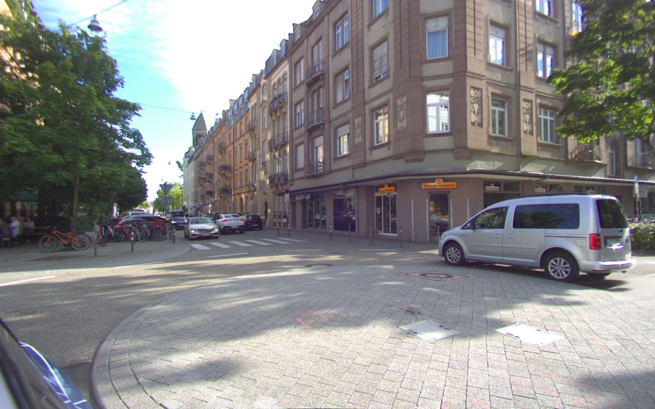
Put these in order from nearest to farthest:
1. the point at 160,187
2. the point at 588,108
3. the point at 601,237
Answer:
the point at 601,237, the point at 588,108, the point at 160,187

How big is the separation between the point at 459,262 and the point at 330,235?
12635 mm

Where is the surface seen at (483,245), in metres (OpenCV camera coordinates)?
(4.01, 1.01, 8.44)

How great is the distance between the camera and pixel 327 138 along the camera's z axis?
24.0 meters

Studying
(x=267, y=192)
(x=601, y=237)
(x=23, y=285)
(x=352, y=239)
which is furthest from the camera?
(x=267, y=192)

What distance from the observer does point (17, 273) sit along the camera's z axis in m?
9.17

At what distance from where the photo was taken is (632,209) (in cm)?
659

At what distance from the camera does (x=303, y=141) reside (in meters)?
27.7

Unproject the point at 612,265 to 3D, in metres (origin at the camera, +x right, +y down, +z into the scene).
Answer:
(5.32, 1.11, 6.24)

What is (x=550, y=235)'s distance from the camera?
714 centimetres

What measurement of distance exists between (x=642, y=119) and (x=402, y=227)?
38.6 feet

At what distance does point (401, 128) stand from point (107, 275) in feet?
45.2

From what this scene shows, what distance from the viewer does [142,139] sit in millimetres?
16300

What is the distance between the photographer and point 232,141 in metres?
50.1

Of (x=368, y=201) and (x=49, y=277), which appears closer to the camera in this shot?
(x=49, y=277)

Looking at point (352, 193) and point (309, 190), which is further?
point (309, 190)

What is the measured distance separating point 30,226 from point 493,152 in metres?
24.4

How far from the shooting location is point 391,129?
1789cm

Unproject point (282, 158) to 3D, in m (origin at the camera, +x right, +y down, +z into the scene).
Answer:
(-3.77, -4.13, 32.27)

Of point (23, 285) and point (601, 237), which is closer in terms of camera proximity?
point (601, 237)

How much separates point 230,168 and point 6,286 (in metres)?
45.5

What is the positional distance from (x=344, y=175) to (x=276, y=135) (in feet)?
45.0

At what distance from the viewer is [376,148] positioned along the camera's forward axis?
62.6ft
